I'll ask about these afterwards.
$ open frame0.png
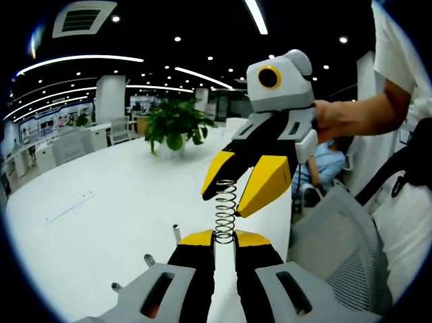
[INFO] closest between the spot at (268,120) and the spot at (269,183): the spot at (269,183)
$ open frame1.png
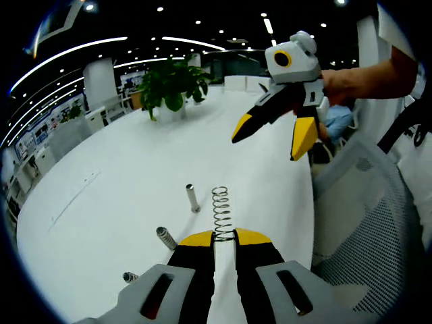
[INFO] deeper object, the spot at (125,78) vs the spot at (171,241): the spot at (125,78)
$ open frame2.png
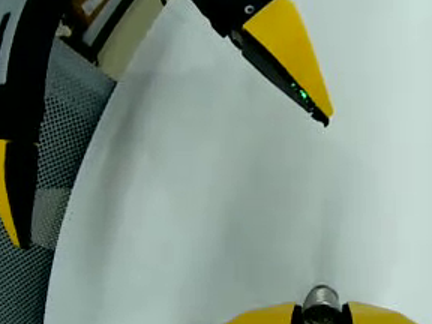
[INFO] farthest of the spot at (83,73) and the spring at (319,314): the spot at (83,73)
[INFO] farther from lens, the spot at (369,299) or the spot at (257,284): the spot at (257,284)
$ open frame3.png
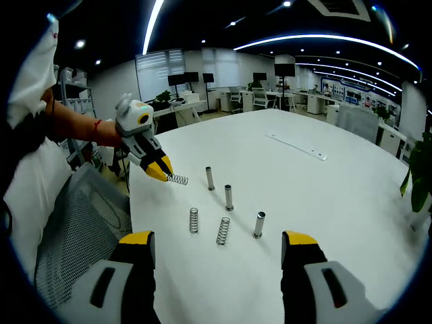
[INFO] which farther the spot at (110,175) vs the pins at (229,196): the spot at (110,175)
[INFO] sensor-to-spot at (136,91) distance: 3.463 m
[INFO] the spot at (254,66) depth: 4.888 m
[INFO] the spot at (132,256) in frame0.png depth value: 0.200 m
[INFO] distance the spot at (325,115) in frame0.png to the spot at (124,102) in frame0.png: 6.141 m
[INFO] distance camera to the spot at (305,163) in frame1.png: 0.339 m
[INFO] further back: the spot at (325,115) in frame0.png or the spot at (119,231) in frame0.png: the spot at (119,231) in frame0.png
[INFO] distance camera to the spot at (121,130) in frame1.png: 0.627 m
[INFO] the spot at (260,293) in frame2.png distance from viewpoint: 0.179 m
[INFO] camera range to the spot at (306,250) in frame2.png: 0.178 m
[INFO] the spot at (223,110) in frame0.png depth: 5.527 m
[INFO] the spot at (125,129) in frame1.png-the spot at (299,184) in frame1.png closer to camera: the spot at (299,184) in frame1.png
